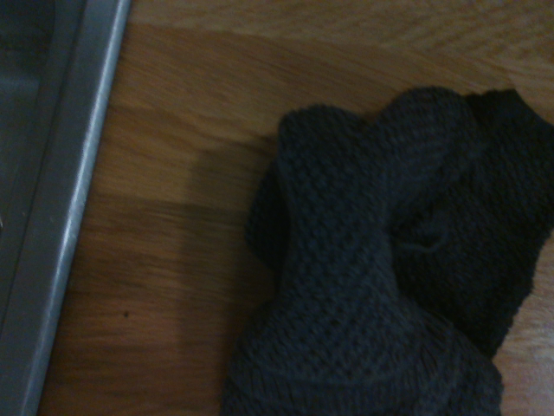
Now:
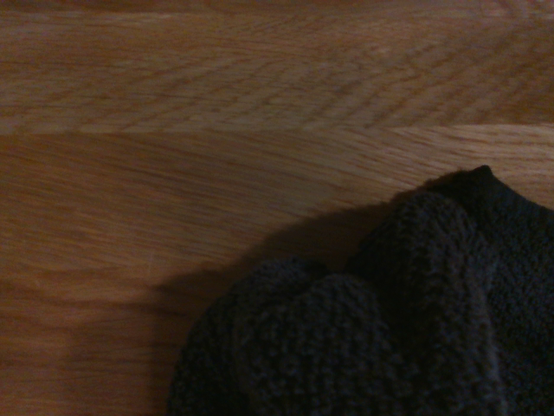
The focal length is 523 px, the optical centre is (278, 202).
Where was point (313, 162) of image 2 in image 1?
[382, 71]
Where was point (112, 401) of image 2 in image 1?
[226, 198]
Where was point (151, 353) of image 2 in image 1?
[253, 175]
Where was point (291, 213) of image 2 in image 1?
[359, 104]
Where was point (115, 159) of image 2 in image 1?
[250, 52]
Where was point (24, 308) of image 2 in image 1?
[185, 135]
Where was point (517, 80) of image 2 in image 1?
out of view
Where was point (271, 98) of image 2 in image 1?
[361, 22]
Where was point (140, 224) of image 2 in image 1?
[259, 96]
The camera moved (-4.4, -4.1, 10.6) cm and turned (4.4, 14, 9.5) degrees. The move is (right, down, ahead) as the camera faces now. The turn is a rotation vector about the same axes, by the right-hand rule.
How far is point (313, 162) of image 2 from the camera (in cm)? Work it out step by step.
Same point in image 1: (382, 71)
Lens distortion: small
With the camera's turn undone = (382, 71) rotated by (-4.4, -14, -9.5) degrees = (234, 110)
Parallax in x = 234 - 313 = -79 px
Pixels from centre = 234 - 278 = -44 px
Depth = (focal length * move right - pixels from centre * move ahead) / parallax = (523 * (-4.4) - (-44) * 10.6) / (-79) = (-2301.2 - (-466.4)) / (-79) = -1834.8 / (-79) = 23.2 cm
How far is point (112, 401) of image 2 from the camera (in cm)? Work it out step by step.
Same point in image 1: (226, 198)
Lens distortion: small
With the camera's turn undone = (226, 198) rotated by (-4.4, -14, -9.5) degrees = (95, 259)
Parallax in y = 259 - 401 = -142 px
Pixels from centre = 259 - 202 = 57 px
Depth = (focal length * move down - pixels from centre * move ahead) / parallax = (523 * (-4.1) - 57 * 10.6) / (-142) = (-2144.3 - 604.2) / (-142) = -2748.5 / (-142) = 19.4 cm
